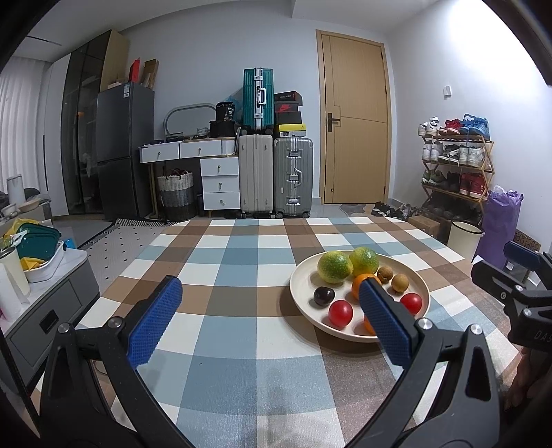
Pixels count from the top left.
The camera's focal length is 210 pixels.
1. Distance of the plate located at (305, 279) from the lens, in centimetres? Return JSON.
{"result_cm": 33.5}
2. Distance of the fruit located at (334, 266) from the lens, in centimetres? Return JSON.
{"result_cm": 30.7}
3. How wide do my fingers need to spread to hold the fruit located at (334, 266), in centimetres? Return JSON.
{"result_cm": 5.2}
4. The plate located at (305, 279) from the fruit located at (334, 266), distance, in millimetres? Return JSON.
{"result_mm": 55}
